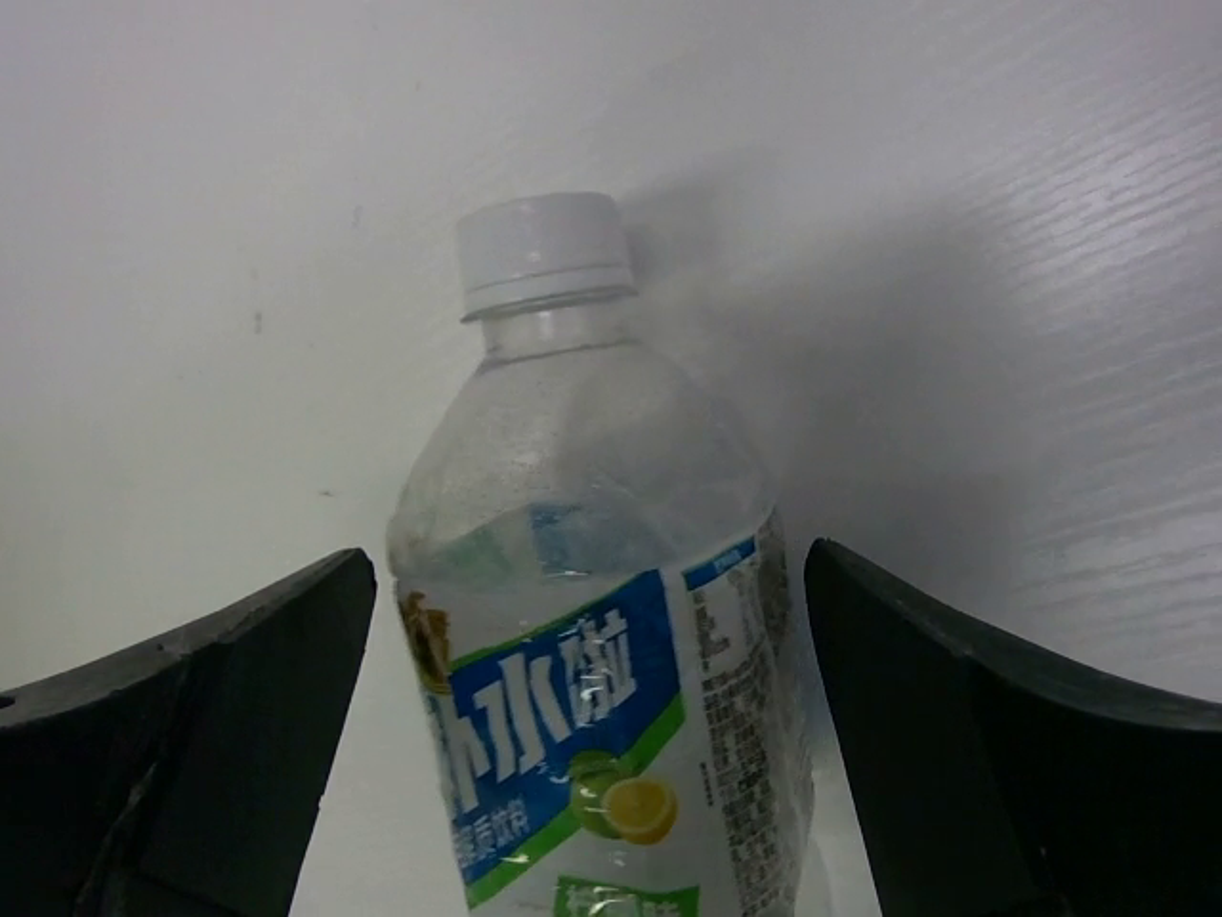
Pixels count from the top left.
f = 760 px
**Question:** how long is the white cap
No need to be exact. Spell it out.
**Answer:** Three centimetres

